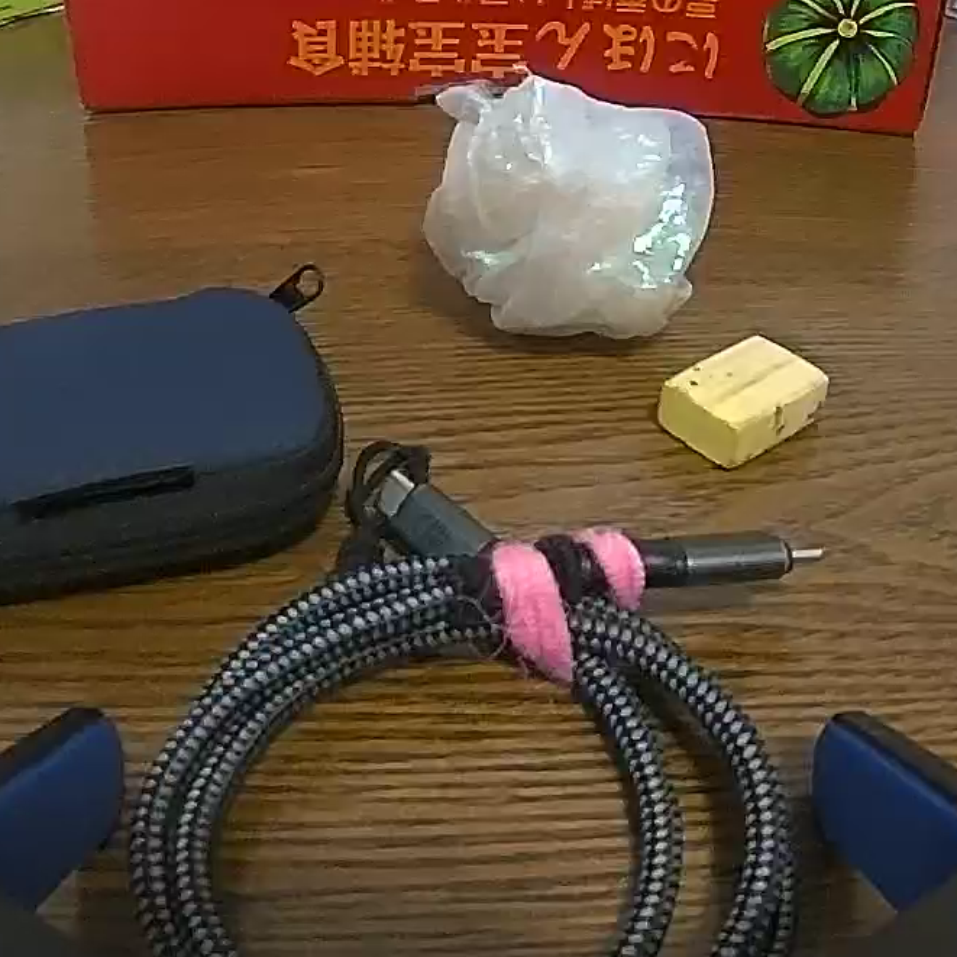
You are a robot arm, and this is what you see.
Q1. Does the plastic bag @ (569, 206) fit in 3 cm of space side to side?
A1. No

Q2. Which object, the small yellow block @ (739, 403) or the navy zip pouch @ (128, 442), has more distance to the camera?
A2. small yellow block

